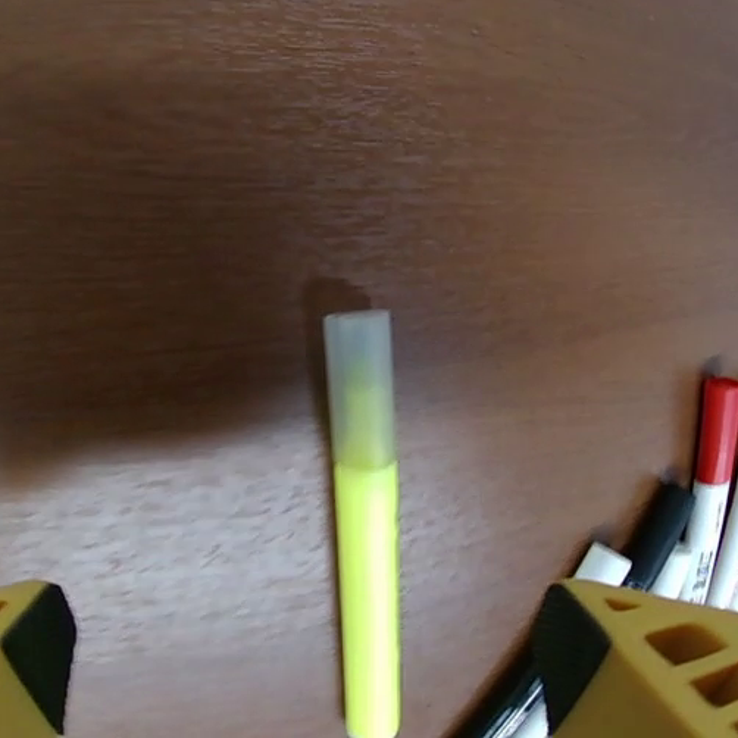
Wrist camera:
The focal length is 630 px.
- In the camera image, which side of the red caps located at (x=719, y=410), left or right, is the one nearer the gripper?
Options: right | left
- left
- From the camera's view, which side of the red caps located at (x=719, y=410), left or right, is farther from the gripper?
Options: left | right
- right
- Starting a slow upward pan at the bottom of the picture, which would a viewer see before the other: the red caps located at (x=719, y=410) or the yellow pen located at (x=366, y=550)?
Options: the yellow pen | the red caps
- the yellow pen
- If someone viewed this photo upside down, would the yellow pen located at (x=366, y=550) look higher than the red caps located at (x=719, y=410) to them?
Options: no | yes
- yes
